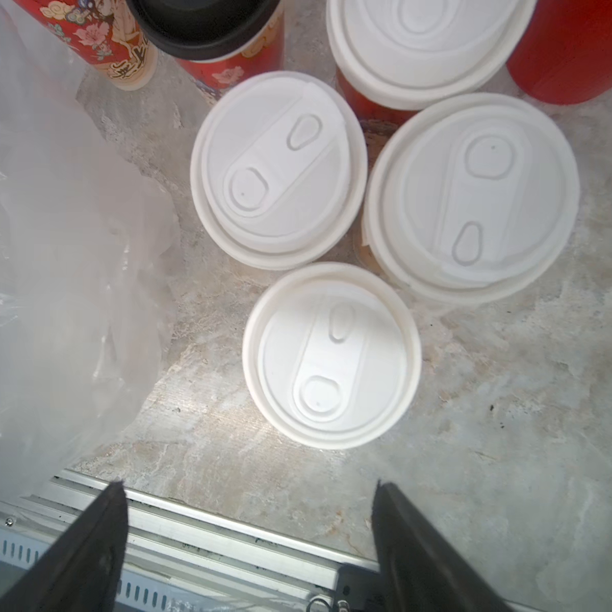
**Question:** Compute the distance along the gripper's forward axis from the finger tips to the white-lidded cup at pixel (474, 192). Answer in cm. Roughly is fine. Just the number.
**Answer:** 9

**Question:** What advance is still needed to bring the fingertips level with the white lid at pixel (331, 351), in cm? Roughly is fine. Just the number.
**Answer:** 8

**Question:** Should you shift left or right to be lined up with the white-lidded cup at pixel (474, 192)?
**Answer:** right

**Question:** Which side of the fingers is the white lid at pixel (331, 351) on, and how far over, in cm? Roughly is fine. Just the number. Use signs: + is right.
**Answer:** +3

